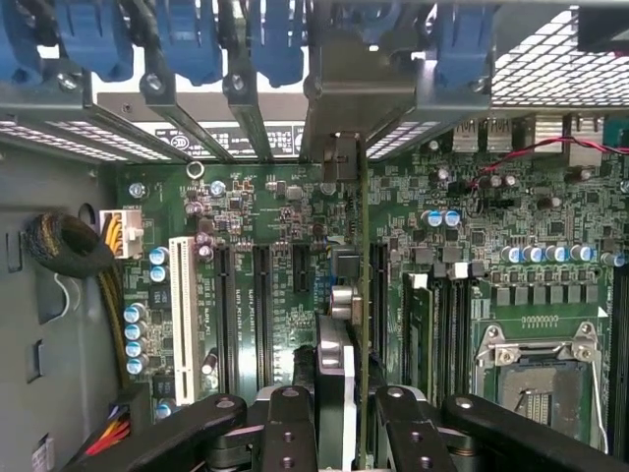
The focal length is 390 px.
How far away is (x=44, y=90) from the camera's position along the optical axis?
0.092 meters

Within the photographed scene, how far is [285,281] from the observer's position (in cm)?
20.8

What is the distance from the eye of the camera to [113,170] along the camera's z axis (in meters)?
0.198

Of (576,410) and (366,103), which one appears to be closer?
(366,103)

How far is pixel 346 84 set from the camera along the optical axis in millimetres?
96

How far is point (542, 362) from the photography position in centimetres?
21.9

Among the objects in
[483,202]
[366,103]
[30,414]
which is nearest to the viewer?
[366,103]

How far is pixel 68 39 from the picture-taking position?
0.081 meters

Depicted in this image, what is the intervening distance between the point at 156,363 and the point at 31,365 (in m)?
0.068

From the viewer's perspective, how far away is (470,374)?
21.9 centimetres

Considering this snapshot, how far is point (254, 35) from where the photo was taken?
0.270 ft

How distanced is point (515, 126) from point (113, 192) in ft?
0.685

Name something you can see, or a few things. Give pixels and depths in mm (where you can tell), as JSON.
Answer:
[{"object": "motherboard", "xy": [274, 236], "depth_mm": 207}, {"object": "gpu", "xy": [362, 295]}]

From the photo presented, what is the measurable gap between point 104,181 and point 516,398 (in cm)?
25.5

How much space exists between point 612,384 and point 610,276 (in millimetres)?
64

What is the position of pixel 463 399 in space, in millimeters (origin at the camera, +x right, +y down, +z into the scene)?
(40, 42, 102)

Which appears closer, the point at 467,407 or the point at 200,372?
the point at 467,407

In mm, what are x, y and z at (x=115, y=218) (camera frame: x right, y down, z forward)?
(-92, -10, 178)
